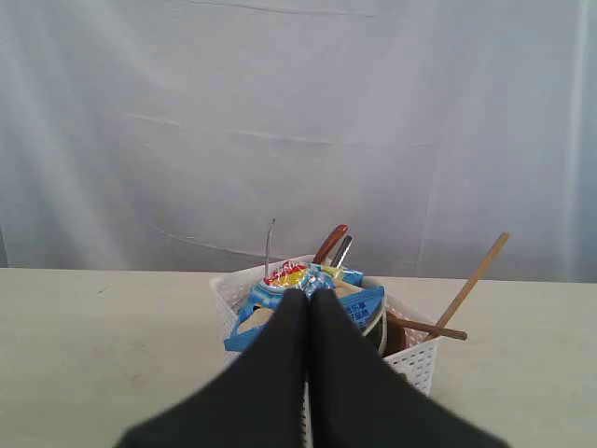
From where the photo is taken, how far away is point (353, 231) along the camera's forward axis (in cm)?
93.0

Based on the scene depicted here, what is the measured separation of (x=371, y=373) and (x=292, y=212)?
33.26 inches

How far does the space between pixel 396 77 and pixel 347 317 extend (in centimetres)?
78.8

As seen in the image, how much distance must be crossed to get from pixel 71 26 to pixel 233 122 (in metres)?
0.319

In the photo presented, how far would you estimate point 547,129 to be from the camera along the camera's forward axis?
84.4 cm

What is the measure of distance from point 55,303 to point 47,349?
4.65 inches

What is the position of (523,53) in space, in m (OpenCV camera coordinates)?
(0.390, -0.262, 0.800)

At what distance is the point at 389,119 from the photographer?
853 mm

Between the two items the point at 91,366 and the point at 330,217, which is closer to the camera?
the point at 91,366

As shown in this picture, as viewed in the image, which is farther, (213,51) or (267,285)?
(213,51)

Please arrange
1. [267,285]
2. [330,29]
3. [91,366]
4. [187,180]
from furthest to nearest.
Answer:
[187,180], [330,29], [91,366], [267,285]

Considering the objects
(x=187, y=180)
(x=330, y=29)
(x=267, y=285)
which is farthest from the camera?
(x=187, y=180)

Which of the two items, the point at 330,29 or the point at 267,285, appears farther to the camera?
the point at 330,29

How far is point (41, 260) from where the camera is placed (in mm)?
966

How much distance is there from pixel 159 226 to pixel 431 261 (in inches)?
22.06

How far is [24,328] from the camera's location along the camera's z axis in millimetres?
577

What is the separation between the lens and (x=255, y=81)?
2.744 feet

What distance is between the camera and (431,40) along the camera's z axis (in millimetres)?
798

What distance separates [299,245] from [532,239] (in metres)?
0.460

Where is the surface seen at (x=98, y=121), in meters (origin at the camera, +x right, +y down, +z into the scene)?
(-0.374, -0.158, 0.870)

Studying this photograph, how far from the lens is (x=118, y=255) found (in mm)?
959

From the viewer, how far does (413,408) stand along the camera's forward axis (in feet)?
0.214

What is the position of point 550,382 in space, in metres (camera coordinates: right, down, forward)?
(0.253, 0.176, 0.464)
